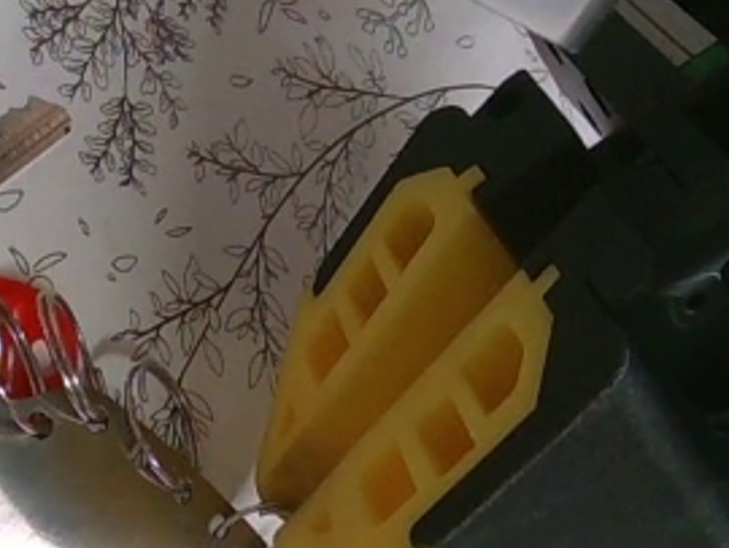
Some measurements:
From the camera's point of view, is point <487, 206> or point <652, 282> farther away?
Answer:
point <487, 206>
i need the depth for point <409, 390>
Answer:
Its depth is about 0.149 m.
What is the range offset of point <376, 60> behind point <309, 311>?
Answer:
By about 0.067 m.
From the camera, how far is point <500, 101>?
Answer:
That's 0.168 m.
If I'm looking through this camera, how far away is point <157, 98>?
Answer:
0.198 m or so.
Straight-line distance, point <157, 98> to point <409, 390>?
Answer:
0.083 m or so.
